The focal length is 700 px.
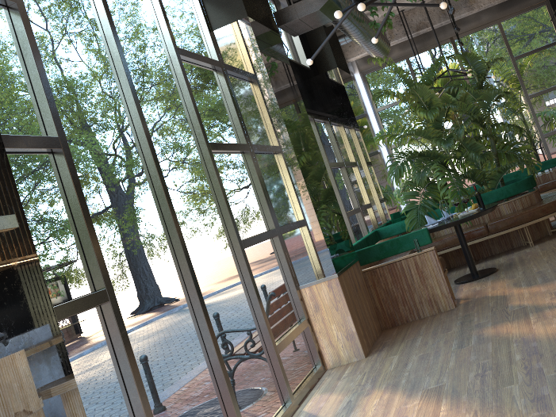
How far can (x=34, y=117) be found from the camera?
3631mm

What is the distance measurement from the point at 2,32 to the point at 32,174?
768 millimetres

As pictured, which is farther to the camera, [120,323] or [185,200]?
[185,200]

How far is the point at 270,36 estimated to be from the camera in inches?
274

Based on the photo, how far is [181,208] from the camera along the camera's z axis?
4.88 m

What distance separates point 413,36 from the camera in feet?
43.9

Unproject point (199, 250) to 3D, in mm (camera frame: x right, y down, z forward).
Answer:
(-537, 282, 4943)

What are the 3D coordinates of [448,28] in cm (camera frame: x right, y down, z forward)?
(341, -359, 1369)

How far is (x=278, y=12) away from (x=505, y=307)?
147 inches

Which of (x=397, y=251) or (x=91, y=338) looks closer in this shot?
(x=91, y=338)

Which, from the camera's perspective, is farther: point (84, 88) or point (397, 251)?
point (397, 251)

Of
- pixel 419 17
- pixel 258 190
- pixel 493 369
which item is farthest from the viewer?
pixel 419 17

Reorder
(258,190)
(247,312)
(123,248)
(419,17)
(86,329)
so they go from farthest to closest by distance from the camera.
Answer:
(419,17) → (258,190) → (247,312) → (123,248) → (86,329)

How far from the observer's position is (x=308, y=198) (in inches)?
251

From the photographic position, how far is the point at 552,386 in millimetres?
3971

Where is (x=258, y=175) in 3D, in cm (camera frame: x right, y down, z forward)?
(-17, -30, 646)

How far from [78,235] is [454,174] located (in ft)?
25.3

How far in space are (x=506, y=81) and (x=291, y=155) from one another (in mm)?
8629

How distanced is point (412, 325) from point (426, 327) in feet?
1.15

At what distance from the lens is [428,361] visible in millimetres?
5469

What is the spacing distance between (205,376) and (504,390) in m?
1.79

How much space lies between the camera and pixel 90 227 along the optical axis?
3686mm

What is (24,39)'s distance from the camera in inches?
145
